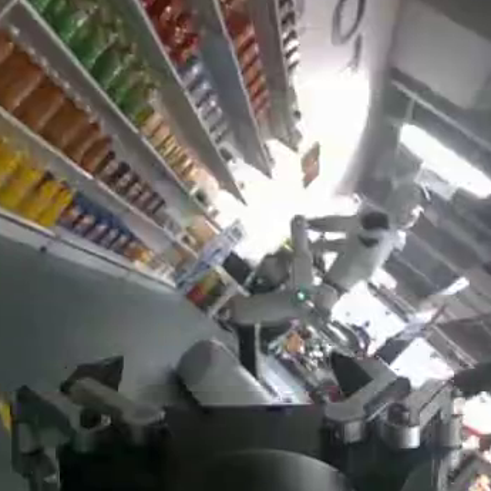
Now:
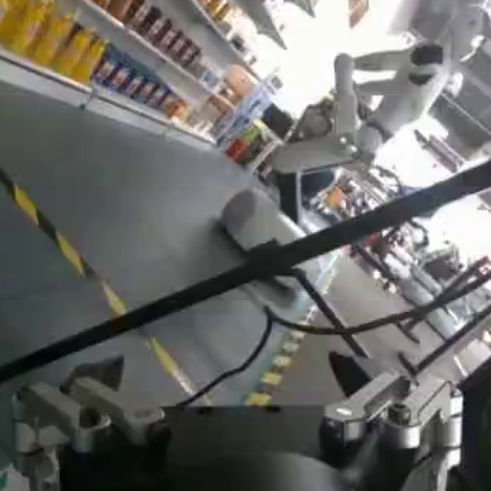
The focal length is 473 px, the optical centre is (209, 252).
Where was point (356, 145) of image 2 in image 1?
[313, 301]
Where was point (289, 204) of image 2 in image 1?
[248, 356]
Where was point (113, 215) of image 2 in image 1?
[60, 367]
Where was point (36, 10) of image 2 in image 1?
[8, 160]
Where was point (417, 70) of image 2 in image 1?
[366, 233]
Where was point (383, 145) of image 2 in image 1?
[338, 300]
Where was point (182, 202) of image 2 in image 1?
[137, 350]
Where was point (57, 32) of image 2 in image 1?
[27, 180]
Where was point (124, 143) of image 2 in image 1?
[82, 286]
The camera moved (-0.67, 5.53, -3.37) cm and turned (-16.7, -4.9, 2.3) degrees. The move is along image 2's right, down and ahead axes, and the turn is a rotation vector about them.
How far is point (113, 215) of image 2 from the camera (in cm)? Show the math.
In image 1: (60, 367)
Lens distortion: small
With the camera's turn undone = (60, 367) rotated by (16.7, 4.9, -2.3) degrees = (109, 231)
Parallax in y = 231 - 215 = 16 px
Pixels from centre = 231 - 252 = -21 px
Depth = (focal length * move down - pixels from centre * move ahead) / parallax = (473 * 5.53 - (-21) * (-3.37)) / 16 = (2615.69 - 70.77) / 16 = 2544.92 / 16 = 159.1 cm
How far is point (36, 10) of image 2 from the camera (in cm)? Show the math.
In image 1: (8, 160)
Lens distortion: small
With the camera's turn undone = (8, 160) rotated by (16.7, 4.9, -2.3) degrees = (30, 18)
Parallax in y = 18 - 10 = 8 px, too small to triangulate
Depth by eye ≈ 171.1 cm
